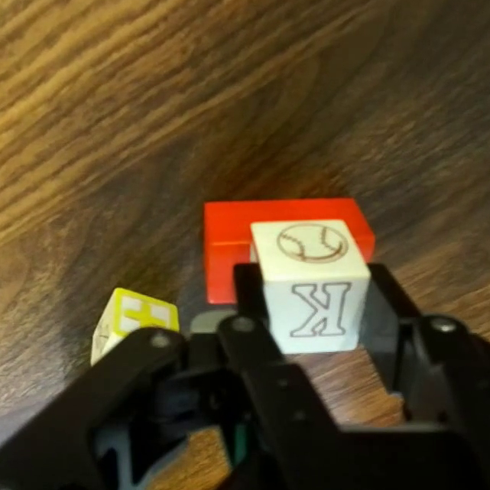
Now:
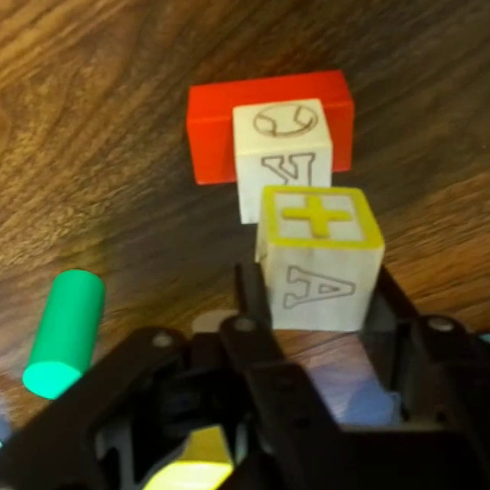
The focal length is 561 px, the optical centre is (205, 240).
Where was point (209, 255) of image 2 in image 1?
hidden
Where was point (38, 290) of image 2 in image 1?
hidden
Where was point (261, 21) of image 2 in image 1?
[280, 162]
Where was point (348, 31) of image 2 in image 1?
[363, 168]
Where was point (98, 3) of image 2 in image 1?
[121, 154]
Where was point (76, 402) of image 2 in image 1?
on the gripper
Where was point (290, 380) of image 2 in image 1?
on the gripper
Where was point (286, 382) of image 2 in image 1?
on the gripper
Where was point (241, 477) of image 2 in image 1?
on the gripper
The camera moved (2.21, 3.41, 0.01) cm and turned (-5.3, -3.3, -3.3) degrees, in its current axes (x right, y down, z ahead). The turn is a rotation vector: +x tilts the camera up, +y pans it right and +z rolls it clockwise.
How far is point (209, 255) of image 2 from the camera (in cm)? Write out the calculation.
Same point in image 1: hidden, so can't triangulate
Depth by eye ≈ 28.4 cm
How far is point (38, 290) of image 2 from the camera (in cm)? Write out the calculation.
Same point in image 1: hidden, so can't triangulate
Depth by eye ≈ 30.3 cm
